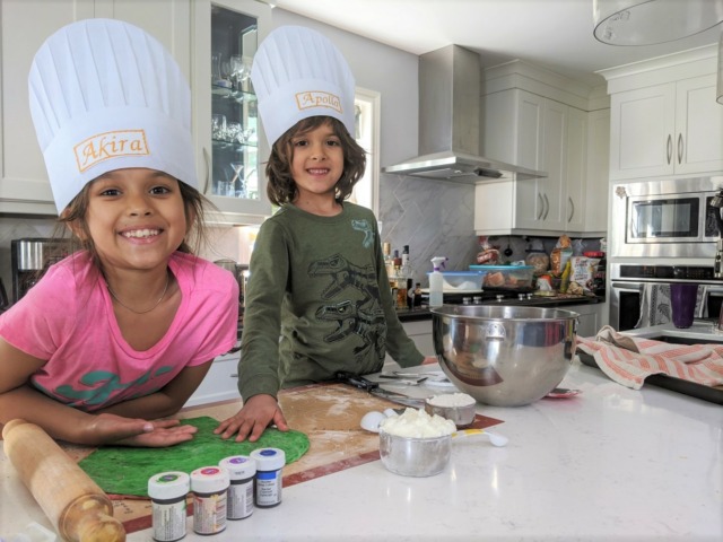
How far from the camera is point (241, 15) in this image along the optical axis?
237 centimetres

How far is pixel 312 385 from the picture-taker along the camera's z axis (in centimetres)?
108

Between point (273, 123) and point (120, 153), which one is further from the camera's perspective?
point (273, 123)

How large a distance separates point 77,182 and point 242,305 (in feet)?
4.83

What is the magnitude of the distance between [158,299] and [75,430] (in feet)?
0.86

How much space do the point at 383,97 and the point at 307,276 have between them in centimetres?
218

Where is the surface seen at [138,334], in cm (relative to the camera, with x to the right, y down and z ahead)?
(-37, 11, 89)

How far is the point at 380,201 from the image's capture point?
313cm

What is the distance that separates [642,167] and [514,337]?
3.11 m

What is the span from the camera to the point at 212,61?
2.32m

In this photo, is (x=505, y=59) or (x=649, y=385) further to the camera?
(x=505, y=59)

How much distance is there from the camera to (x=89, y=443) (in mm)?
729

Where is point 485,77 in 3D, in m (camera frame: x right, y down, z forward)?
(0.81, -1.27, 3.56)

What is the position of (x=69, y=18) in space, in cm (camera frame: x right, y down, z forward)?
(-103, -89, 191)

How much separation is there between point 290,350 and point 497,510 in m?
0.77

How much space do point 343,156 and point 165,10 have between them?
130 cm

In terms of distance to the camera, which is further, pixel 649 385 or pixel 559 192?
pixel 559 192

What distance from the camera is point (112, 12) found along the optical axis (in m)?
1.99

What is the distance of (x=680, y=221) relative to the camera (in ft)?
10.6

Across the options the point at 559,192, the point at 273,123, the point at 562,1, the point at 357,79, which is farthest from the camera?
the point at 559,192

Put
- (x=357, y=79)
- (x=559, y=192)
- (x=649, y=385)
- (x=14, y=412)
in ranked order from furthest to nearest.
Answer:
(x=559, y=192), (x=357, y=79), (x=649, y=385), (x=14, y=412)

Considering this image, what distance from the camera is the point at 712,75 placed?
3.13 meters

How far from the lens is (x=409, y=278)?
2.88 meters
